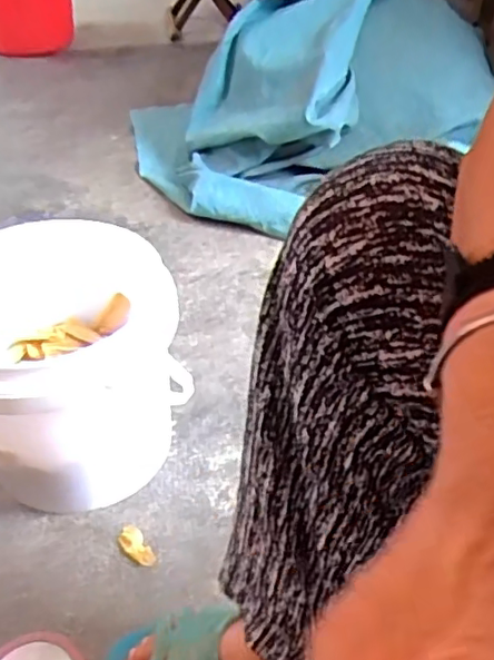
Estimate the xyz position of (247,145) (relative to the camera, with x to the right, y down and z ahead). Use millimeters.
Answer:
(1, -316, 1163)

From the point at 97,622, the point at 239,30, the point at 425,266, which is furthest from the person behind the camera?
the point at 239,30

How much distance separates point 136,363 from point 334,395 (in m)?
0.440

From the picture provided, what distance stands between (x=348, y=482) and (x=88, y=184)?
1002mm

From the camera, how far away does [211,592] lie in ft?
2.075

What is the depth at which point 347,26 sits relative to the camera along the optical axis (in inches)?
48.59

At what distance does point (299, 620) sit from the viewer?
1.507 ft

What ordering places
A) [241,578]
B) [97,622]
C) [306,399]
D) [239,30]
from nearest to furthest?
[306,399], [241,578], [97,622], [239,30]

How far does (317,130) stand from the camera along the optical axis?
109.5cm

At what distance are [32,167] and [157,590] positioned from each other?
3.061 ft

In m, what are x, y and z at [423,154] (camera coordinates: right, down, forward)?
(0.084, -0.084, 0.322)

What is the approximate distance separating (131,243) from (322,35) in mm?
670

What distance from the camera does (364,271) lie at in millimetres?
314

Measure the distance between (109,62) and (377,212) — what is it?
1556 millimetres

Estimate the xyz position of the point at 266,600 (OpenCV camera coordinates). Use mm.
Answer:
(14, 200, 478)

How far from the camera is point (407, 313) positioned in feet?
1.021

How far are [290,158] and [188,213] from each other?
202 millimetres

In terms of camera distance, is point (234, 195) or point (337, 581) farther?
point (234, 195)

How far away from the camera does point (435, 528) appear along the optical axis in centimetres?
14.0

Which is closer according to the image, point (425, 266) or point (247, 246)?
point (425, 266)

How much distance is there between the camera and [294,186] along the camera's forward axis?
3.864 feet

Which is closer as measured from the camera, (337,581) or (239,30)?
(337,581)

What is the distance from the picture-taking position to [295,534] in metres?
0.434
